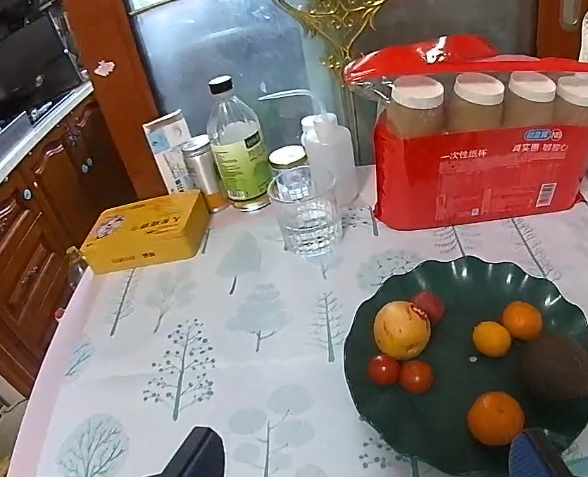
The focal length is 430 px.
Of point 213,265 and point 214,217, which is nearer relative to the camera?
point 213,265

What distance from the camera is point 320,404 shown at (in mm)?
373

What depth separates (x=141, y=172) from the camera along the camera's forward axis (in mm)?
705

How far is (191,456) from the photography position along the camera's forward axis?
93 millimetres

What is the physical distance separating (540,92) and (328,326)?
1.141 ft

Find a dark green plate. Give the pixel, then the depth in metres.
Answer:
(569, 314), 0.360 metres

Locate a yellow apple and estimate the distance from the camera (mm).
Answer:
(400, 328), 359 mm

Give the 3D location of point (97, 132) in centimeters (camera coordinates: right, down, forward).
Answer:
(-94.5, -53.6, 189.4)

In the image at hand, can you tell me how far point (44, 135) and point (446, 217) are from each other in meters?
1.596

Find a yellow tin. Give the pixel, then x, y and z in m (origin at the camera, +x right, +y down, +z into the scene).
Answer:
[146, 233], at (-0.204, -0.013, 0.579)

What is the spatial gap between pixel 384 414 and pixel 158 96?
583 mm

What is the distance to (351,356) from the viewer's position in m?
0.378

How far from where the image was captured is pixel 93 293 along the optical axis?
0.583 meters

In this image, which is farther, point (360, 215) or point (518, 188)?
point (360, 215)

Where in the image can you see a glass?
(310, 221)

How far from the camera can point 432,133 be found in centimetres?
43.3

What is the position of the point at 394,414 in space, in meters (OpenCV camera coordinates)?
(0.083, 0.147, 0.333)

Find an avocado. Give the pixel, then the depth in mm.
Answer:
[558, 366], 286 mm

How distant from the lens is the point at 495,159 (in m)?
0.450

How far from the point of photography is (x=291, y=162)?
604 mm

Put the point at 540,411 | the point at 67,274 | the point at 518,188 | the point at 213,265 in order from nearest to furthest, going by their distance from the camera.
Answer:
the point at 540,411 → the point at 518,188 → the point at 213,265 → the point at 67,274

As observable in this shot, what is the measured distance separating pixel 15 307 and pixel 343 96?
1.236 meters
